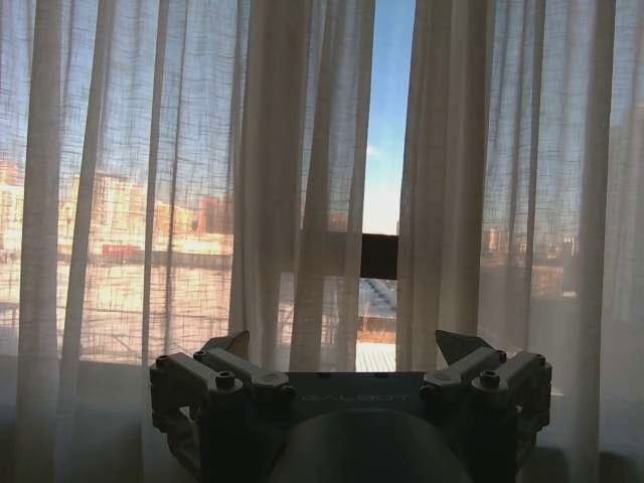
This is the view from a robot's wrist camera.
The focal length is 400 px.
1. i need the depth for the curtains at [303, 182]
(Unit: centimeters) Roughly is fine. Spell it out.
Ninety-three centimetres.
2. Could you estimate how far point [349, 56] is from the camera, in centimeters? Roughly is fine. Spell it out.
Ninety-six centimetres.
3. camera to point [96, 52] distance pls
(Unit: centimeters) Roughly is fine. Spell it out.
Ninety-eight centimetres.
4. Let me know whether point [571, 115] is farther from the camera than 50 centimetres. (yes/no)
Yes.
